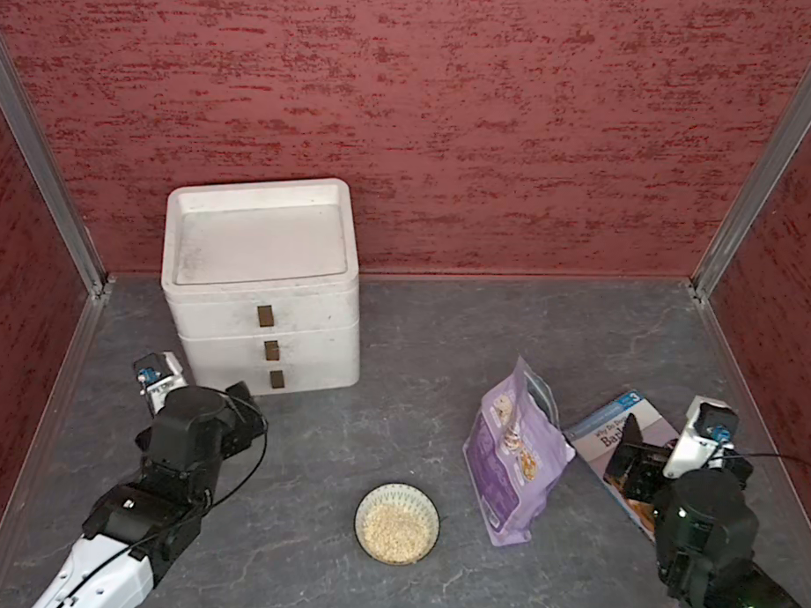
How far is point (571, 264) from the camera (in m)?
1.249
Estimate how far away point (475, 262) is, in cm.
124.2
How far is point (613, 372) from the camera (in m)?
1.099
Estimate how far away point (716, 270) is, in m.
1.234
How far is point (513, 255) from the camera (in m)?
1.231
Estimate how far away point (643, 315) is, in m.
1.184
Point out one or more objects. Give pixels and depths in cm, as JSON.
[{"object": "green patterned breakfast bowl", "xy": [397, 522], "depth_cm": 86.7}]
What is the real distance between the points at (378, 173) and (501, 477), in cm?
54.5
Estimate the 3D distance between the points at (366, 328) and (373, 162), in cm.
29.3
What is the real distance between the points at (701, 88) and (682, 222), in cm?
26.9
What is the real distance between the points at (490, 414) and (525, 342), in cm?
30.6
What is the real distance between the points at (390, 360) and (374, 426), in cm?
12.4
